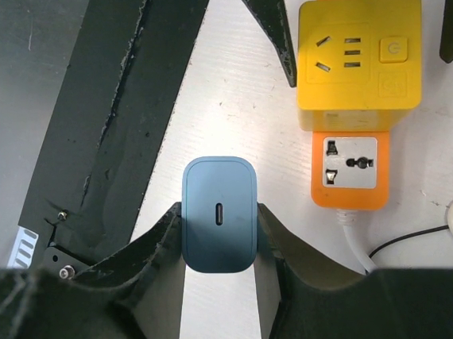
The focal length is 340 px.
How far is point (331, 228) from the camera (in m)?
0.25
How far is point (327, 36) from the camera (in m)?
0.17
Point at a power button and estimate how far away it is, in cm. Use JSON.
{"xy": [395, 44], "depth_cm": 16.3}
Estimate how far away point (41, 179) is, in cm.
34.1
